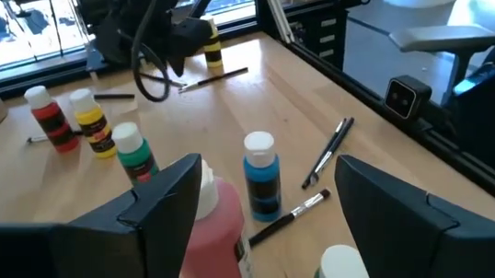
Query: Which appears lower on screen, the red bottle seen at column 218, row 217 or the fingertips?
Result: The red bottle seen at column 218, row 217
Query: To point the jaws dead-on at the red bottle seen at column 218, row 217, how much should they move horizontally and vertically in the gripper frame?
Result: Left: 0.022 m, down: 0.049 m
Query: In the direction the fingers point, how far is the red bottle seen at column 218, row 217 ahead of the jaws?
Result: About 0.033 m
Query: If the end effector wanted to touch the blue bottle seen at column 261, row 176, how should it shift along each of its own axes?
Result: Right: 0.009 m, down: 0.090 m, forward: 0.141 m
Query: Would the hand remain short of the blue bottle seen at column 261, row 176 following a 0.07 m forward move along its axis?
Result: Yes
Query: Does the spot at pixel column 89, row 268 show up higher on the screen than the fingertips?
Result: No
